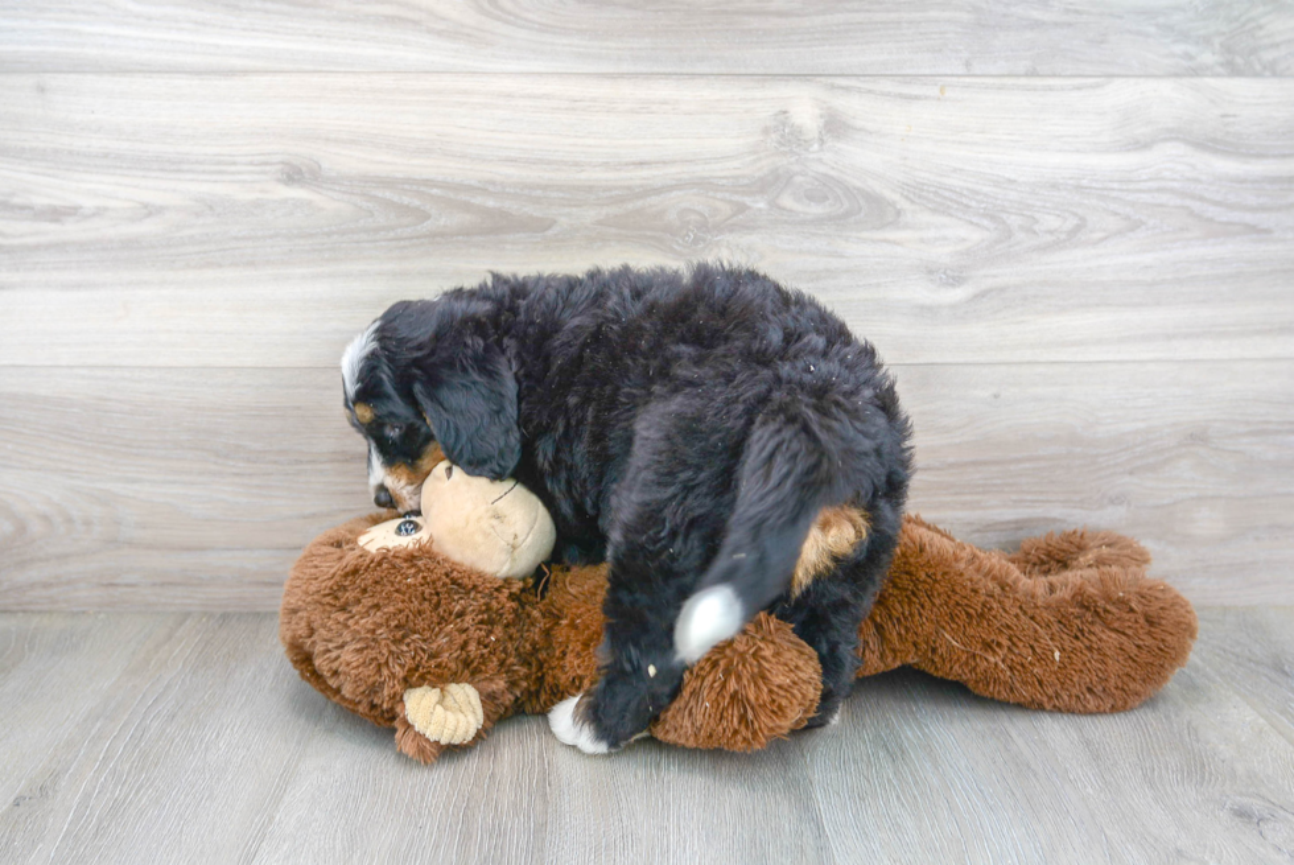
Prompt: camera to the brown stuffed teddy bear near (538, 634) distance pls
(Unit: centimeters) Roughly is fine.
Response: 91 cm.

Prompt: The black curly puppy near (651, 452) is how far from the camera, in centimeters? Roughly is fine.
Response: 81 cm.

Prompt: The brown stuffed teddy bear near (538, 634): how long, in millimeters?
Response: 615 mm.

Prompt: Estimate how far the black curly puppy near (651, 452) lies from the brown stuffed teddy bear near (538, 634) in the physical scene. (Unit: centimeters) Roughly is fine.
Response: 18 cm.

